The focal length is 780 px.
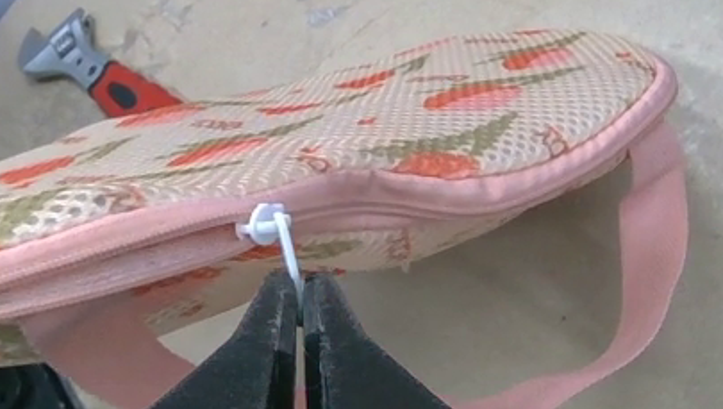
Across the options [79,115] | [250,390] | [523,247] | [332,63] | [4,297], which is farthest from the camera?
[79,115]

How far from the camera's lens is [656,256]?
0.940 ft

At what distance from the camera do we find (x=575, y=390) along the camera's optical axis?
0.919ft

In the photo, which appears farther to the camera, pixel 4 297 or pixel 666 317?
pixel 666 317

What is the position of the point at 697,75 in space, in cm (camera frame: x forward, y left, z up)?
(31.3, -13.1, 5.0)

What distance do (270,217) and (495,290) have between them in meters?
0.19

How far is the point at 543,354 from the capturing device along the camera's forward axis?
0.30 m

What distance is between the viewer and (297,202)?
15.0 cm

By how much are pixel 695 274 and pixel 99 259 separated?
220 millimetres

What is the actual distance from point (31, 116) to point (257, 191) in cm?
46.6

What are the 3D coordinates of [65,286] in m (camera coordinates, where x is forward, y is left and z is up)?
(0.143, 0.056, -0.016)

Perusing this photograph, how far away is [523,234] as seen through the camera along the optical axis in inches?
12.71

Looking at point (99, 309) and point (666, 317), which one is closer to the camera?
point (99, 309)

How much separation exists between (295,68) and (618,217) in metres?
0.20

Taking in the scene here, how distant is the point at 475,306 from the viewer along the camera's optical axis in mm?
322

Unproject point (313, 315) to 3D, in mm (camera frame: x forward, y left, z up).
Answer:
(117, 8, -17)

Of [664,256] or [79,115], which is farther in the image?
[79,115]

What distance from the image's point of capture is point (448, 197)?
6.36 inches

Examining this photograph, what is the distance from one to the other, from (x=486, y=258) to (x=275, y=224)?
0.20m

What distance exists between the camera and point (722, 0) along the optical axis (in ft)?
1.05

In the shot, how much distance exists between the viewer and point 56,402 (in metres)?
0.42

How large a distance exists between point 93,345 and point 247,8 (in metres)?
0.35

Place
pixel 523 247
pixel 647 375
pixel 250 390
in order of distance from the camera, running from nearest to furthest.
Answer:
pixel 250 390, pixel 647 375, pixel 523 247
